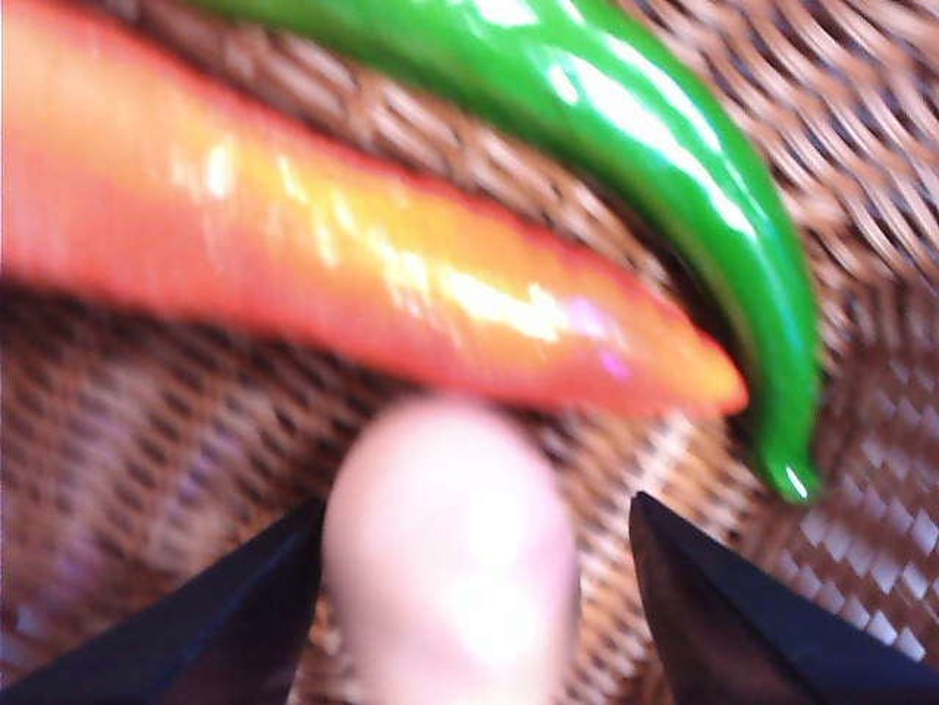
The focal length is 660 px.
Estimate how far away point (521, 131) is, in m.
0.109
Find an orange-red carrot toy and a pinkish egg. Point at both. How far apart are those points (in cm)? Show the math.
Orange-red carrot toy: pixel (339, 265), depth ≈ 9.9 cm
Pinkish egg: pixel (448, 551), depth ≈ 9.7 cm
Difference in the image plane ≈ 4.5 cm
Depth difference = 9.9 - 9.7 = 0.2 cm
Total distance = √(difference in the image plane² + depth difference²) = √(4.5² + 0.2²) = 4.5 cm
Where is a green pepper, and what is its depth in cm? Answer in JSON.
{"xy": [660, 163], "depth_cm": 10.7}
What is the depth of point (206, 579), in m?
0.092
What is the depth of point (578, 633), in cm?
11.1
